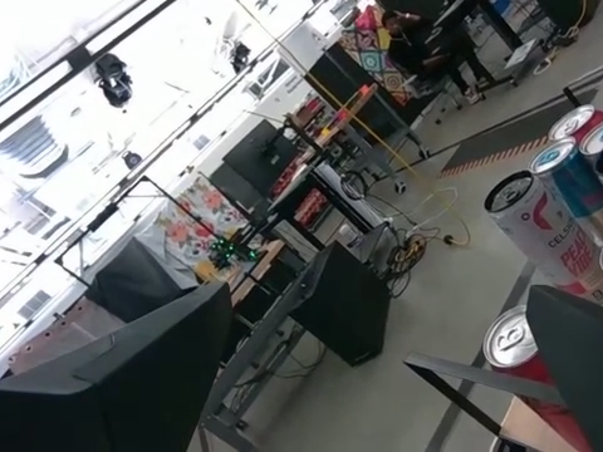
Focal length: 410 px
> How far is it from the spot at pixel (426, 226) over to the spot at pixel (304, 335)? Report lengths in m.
1.29 m
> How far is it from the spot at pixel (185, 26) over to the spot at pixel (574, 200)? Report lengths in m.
4.87 m
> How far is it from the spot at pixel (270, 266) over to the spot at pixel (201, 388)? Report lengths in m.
2.87 m
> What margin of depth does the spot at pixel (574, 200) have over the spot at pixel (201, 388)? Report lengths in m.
0.30 m
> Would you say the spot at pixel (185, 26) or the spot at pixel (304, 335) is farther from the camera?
the spot at pixel (185, 26)
